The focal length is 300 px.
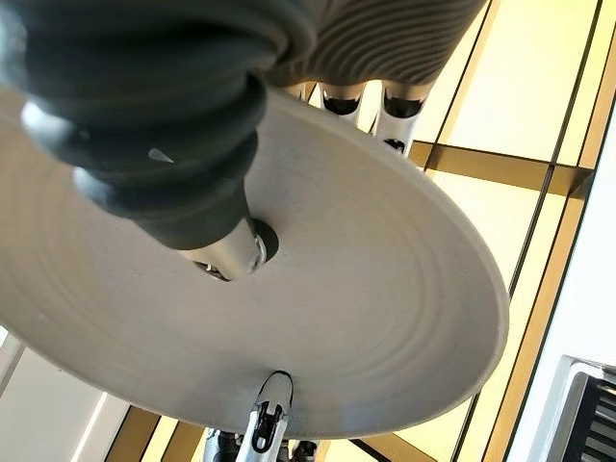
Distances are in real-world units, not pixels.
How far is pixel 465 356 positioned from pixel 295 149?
0.107m

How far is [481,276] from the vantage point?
9.5cm

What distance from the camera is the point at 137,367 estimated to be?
0.178 metres

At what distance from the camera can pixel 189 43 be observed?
43mm

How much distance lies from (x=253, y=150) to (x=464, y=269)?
0.246 feet

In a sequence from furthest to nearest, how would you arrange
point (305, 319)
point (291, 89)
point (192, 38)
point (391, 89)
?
point (305, 319), point (391, 89), point (291, 89), point (192, 38)

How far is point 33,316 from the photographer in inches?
5.83

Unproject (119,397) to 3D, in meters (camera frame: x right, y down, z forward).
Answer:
(-0.104, 0.091, 0.183)

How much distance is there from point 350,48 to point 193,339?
0.520ft

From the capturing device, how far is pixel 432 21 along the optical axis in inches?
2.52

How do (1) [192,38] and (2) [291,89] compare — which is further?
(2) [291,89]

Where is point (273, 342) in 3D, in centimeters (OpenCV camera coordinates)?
(-1.1, 5.2, 16.5)

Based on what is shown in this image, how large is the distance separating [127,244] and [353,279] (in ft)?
0.319

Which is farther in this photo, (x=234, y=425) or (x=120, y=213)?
(x=234, y=425)

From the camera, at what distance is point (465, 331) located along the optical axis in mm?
117

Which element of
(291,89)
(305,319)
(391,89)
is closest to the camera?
(291,89)

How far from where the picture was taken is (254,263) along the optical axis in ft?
0.327

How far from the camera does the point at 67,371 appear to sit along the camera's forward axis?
0.174 meters

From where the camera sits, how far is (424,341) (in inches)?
5.22

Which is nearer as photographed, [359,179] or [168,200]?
[168,200]

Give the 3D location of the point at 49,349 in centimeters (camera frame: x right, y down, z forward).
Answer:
(-12.9, 5.5, 16.2)

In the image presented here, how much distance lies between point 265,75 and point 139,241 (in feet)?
0.309

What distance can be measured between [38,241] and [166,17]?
0.124 m
